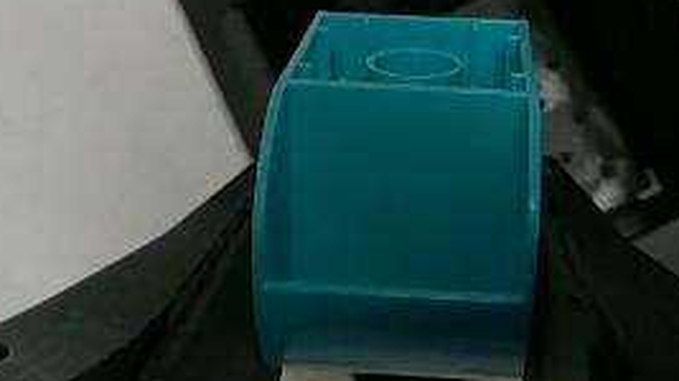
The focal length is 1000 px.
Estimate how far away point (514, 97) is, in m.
0.122
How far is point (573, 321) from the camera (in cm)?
8.8
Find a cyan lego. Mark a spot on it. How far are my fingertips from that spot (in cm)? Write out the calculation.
Where the fingertips would meet: at (408, 176), depth ≈ 14.9 cm
Cyan lego: at (395, 191), depth ≈ 12.0 cm
Ahead = object depth - fingertip depth = 12.0 - 14.9 = -2.9 cm
Right of the fingertips ≈ 0.0 cm
Down from the fingertips ≈ -0.1 cm
Straight-line distance = √(ahead² + right² + down²) = √((-2.9)² + 0.0² + (-0.1)²) = 2.9 cm
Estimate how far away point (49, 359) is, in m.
0.074
